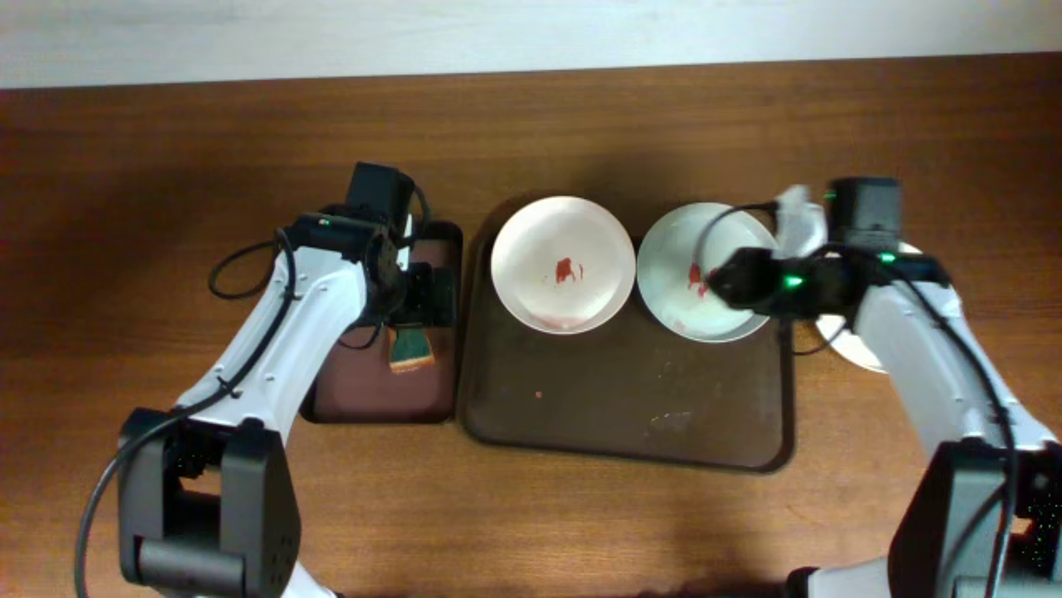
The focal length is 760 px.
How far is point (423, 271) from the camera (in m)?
0.787
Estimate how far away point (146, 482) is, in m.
0.443
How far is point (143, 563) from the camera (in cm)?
45.8
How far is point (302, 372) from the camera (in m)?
0.520
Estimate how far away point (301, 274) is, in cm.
56.1
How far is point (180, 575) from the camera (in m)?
0.457
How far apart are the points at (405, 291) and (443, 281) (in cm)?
6.1
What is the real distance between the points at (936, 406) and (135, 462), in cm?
50.4
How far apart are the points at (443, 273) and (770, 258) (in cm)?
34.1
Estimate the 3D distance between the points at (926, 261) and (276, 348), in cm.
51.2
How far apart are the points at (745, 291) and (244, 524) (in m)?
0.529
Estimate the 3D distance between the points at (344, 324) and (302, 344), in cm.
7.2
